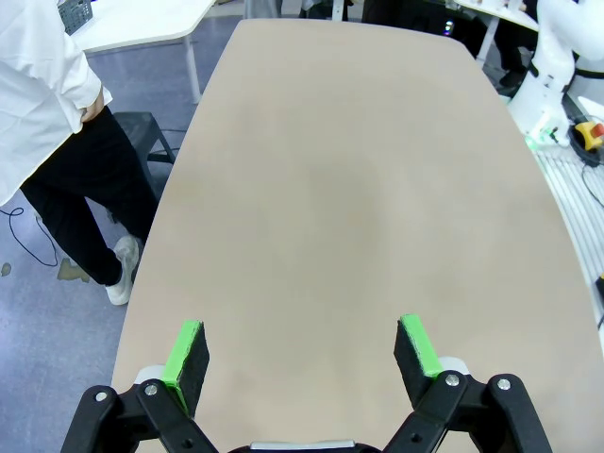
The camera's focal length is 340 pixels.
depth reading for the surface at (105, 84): 2.174 m
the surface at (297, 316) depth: 0.341 m
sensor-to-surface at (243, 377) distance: 0.304 m
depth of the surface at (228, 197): 0.425 m
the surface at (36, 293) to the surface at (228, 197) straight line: 1.428 m
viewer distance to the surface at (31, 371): 1.034 m
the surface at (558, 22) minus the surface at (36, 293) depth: -0.727 m
